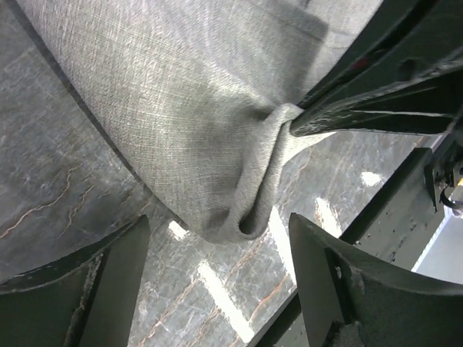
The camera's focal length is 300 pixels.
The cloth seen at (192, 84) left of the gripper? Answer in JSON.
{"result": true}

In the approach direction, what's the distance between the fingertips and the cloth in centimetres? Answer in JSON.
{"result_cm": 4.7}

